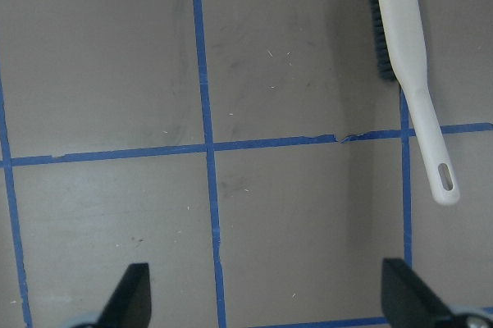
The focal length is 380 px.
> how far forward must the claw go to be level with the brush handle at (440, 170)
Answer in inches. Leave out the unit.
9.0
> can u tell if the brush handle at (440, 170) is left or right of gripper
right
